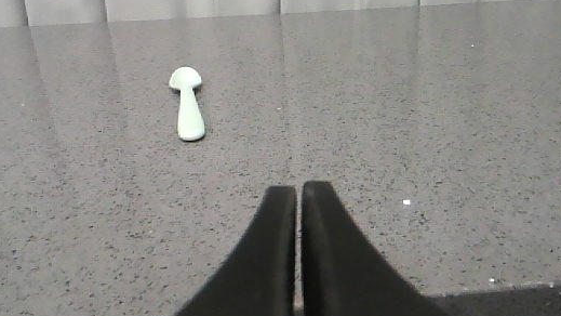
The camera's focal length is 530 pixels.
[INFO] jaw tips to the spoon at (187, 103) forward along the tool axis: 0.347 m
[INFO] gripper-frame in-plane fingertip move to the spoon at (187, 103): 0.093 m left; 0.124 m down
